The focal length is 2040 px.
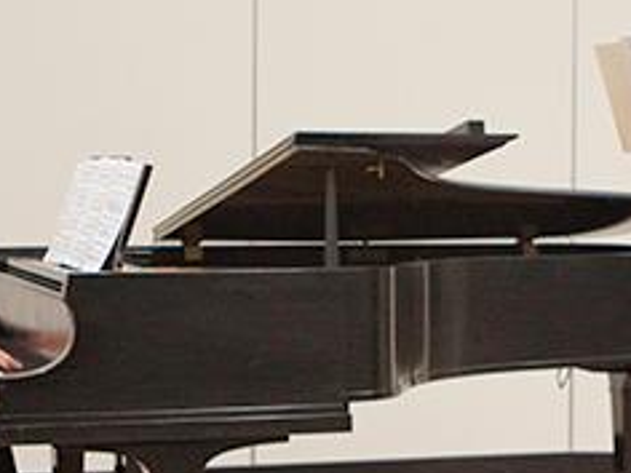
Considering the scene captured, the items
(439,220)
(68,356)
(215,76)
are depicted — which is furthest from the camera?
(215,76)

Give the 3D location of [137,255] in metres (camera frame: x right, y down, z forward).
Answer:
(-0.46, 0.05, 5.32)

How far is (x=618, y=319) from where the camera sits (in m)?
5.18

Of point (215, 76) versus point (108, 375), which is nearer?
point (108, 375)

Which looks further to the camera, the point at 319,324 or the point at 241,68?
the point at 241,68

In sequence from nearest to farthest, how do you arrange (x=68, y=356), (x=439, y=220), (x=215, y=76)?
(x=68, y=356), (x=439, y=220), (x=215, y=76)

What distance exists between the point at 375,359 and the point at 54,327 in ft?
2.28

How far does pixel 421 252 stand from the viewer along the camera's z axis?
18.1 feet

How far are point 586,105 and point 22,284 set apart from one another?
9.63ft

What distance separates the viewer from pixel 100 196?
445 centimetres

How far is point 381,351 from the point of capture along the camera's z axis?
14.1 feet

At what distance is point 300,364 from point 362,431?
9.04ft

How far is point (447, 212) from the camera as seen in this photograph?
5191 millimetres

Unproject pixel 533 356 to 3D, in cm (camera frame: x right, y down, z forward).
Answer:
(53, 29, 493)

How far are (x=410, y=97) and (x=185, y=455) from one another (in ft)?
9.82

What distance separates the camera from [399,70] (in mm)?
6932

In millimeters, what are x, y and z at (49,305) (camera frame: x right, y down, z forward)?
(-572, 151, 4432)

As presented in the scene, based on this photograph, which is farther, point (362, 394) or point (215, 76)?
point (215, 76)

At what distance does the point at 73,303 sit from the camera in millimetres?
4099

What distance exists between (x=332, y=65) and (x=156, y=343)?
2.87 metres

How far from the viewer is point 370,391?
427cm

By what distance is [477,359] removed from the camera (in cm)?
477

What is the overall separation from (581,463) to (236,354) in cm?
323
